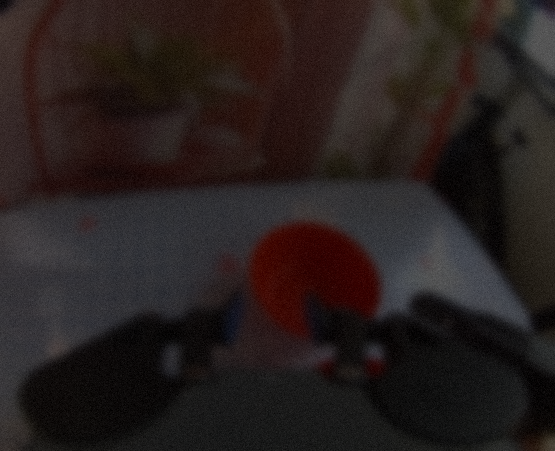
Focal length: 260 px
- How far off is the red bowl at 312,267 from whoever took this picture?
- The distance between the lens and the red bowl at 312,267 is 25 cm.
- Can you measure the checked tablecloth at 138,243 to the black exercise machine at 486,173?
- The Euclidean distance from the checked tablecloth at 138,243 to the black exercise machine at 486,173 measures 82 cm.
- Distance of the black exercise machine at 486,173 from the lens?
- The depth of the black exercise machine at 486,173 is 53 cm.
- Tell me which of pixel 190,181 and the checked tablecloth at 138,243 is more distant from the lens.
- Of pixel 190,181 and the checked tablecloth at 138,243, the more remote from the camera is pixel 190,181.
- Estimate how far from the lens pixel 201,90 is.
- The range from the camera to pixel 201,90 is 32 cm.
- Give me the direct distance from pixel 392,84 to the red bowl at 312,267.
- As the crow flies, pixel 392,84 to the red bowl at 312,267 is 40 cm.
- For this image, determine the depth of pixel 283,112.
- In camera coordinates, pixel 283,112 has a depth of 40 cm.
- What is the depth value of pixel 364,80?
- Relative to the camera, pixel 364,80 sits at a depth of 38 cm.
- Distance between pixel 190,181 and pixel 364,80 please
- Measured point to point, pixel 190,181 and pixel 364,80 are 36 cm apart.
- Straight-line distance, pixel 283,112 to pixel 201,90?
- A straight line from pixel 283,112 to pixel 201,90 would be 15 cm long.
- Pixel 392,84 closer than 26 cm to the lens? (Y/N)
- N
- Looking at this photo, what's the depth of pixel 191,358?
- Pixel 191,358 appears at a camera distance of 6 cm.
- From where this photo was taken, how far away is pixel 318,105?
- The depth of pixel 318,105 is 41 cm.
